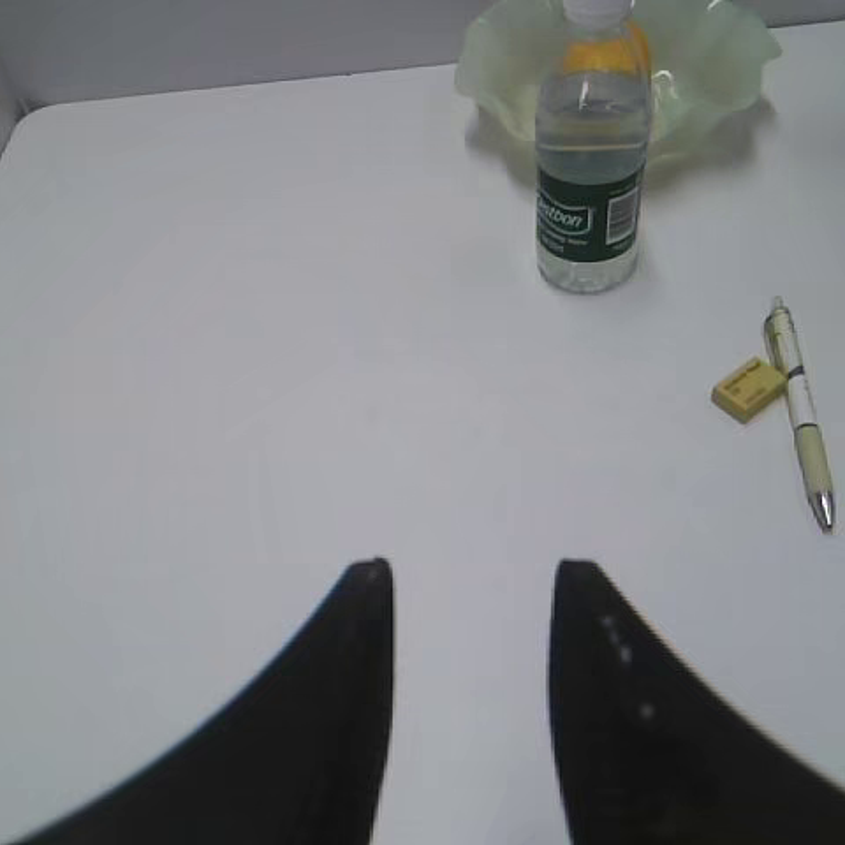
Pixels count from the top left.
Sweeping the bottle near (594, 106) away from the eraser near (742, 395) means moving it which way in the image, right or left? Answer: left
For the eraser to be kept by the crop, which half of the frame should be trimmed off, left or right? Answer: left
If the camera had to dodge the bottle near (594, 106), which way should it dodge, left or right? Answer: left
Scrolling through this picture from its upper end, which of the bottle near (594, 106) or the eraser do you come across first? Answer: the bottle
